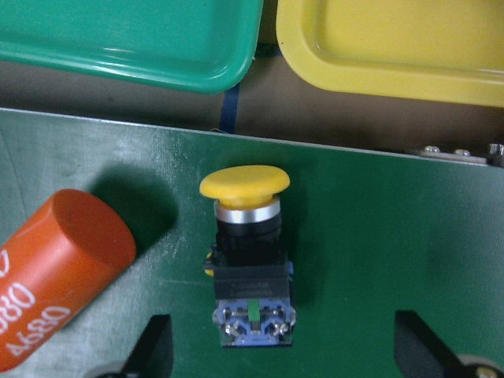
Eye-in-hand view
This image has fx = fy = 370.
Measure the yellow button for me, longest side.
3.7 cm
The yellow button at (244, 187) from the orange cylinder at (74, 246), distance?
7.3 cm
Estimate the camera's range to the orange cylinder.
14.9 cm
